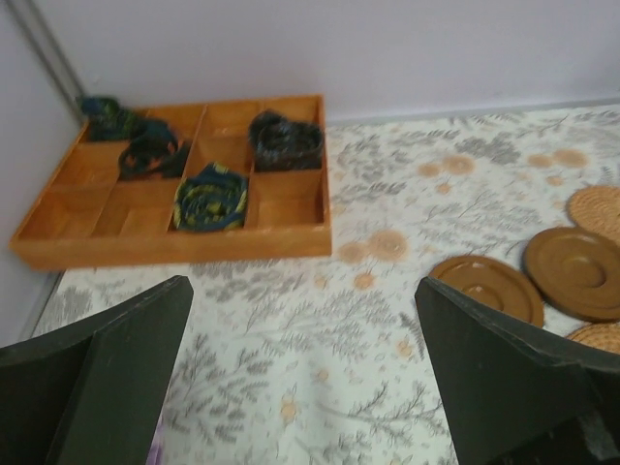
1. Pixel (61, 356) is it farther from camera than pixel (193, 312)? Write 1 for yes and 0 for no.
0
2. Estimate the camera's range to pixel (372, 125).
570mm
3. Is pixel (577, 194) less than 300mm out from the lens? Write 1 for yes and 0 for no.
0
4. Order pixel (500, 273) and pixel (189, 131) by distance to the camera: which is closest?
Pixel (500, 273)
